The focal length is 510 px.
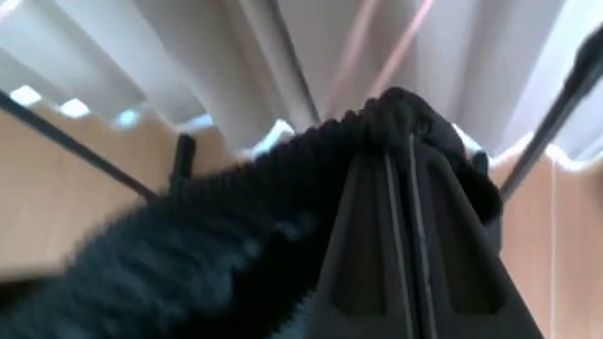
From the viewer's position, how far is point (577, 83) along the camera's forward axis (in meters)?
0.452

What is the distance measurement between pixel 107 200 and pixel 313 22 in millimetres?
863

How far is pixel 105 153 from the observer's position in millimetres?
1455

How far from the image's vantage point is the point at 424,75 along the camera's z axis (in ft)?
2.885

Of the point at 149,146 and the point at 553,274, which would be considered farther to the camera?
the point at 149,146

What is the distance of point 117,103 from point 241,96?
0.430 meters

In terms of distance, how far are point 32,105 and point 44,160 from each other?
0.591 ft

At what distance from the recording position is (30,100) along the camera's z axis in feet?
4.990

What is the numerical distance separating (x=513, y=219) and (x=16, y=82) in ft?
4.227

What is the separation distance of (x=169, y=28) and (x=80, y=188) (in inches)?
28.01

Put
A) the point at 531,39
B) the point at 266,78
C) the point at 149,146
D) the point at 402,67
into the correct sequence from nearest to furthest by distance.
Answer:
1. the point at 531,39
2. the point at 402,67
3. the point at 266,78
4. the point at 149,146

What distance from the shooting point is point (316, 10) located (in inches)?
30.07

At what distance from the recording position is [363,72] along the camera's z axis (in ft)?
3.231

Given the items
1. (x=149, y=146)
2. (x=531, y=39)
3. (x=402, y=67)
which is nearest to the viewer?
(x=531, y=39)

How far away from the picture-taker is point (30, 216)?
141.7cm

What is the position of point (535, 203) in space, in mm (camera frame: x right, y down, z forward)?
(566, 83, 1177)

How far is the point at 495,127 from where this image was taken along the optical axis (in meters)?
1.047

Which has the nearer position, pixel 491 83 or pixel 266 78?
pixel 491 83

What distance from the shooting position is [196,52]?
95.8cm

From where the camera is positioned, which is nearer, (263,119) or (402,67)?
(402,67)

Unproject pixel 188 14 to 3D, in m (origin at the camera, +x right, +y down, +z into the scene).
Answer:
(-0.187, -0.259, 0.881)

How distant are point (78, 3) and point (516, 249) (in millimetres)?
1025

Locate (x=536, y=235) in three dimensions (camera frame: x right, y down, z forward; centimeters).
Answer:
(55.8, 15.6, 115.2)
